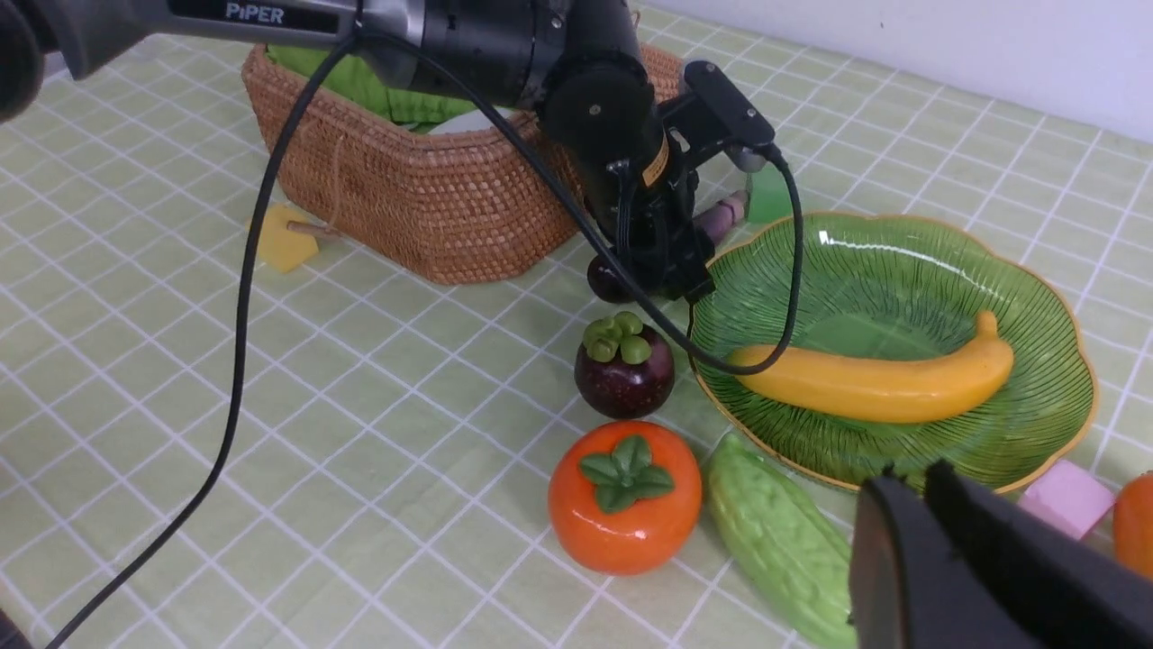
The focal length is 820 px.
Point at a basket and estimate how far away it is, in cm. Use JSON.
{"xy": [438, 199], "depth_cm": 55.3}
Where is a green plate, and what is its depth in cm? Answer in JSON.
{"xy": [903, 278], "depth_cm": 59.6}
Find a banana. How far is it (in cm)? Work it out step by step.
Location: (858, 388)
Edge pixels: (775, 400), (1013, 355)
Span in the image = sqrt((1013 - 775)^2 + (400 - 355)^2) = 242 px
Actual span: about 14.6 cm
Distance from the camera = focal length * actual span / span in the image = 820 * 14.6 / 242 = 49.5 cm
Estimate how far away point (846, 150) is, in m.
0.736
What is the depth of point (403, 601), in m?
0.451
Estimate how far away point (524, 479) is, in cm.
50.3
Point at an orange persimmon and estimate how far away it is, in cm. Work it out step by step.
Location: (626, 476)
Edge pixels: (625, 420), (625, 574)
Span in the image = 574 - 420 = 154 px
Actual span: about 8.2 cm
Distance from the camera = focal length * actual span / span in the image = 820 * 8.2 / 154 = 43.7 cm
